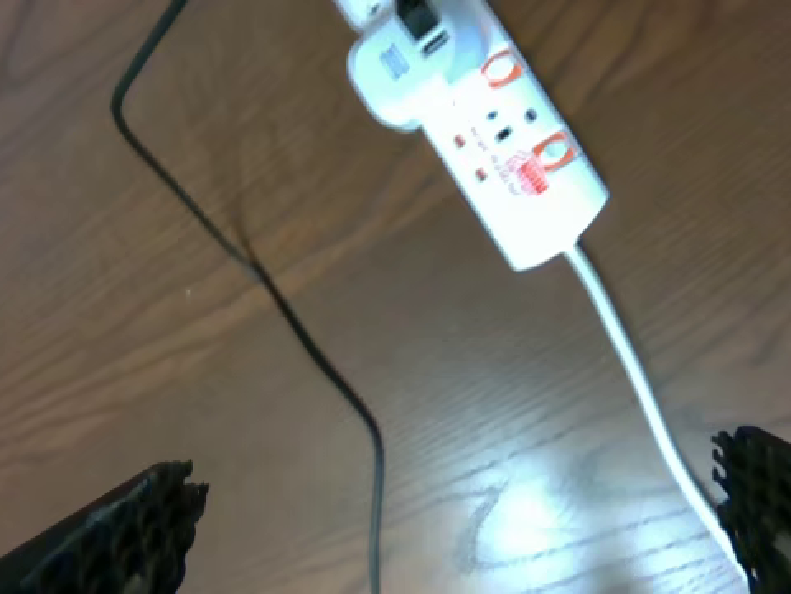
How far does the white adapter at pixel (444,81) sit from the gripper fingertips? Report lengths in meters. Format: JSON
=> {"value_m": 0.226}
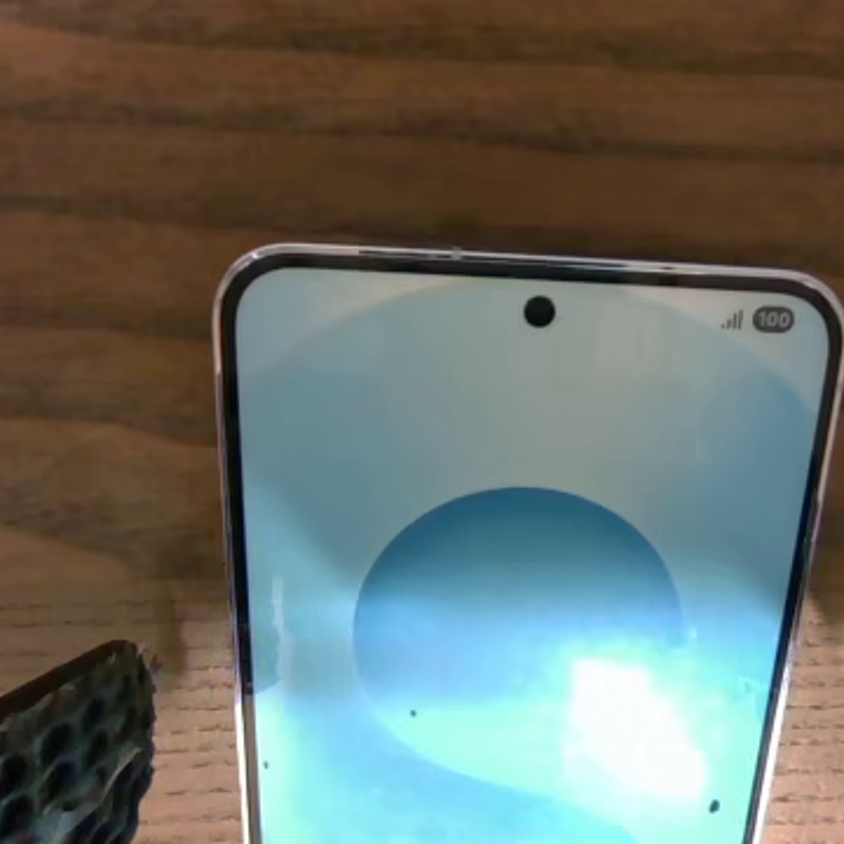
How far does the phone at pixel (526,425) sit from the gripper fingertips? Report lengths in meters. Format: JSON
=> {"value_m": 0.035}
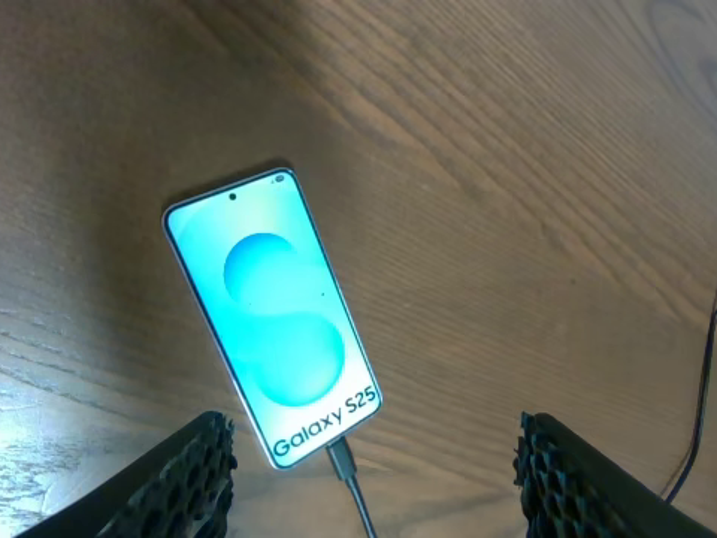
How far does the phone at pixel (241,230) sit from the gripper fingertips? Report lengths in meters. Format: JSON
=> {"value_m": 0.163}
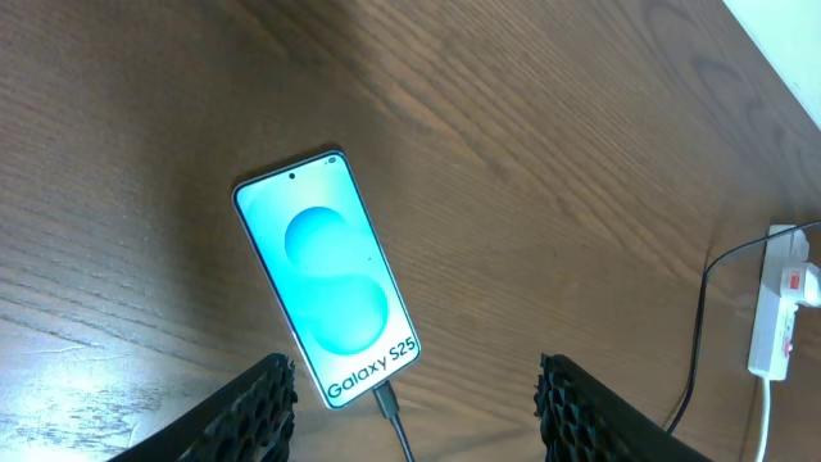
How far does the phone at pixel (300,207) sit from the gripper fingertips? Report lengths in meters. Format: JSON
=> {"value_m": 0.163}
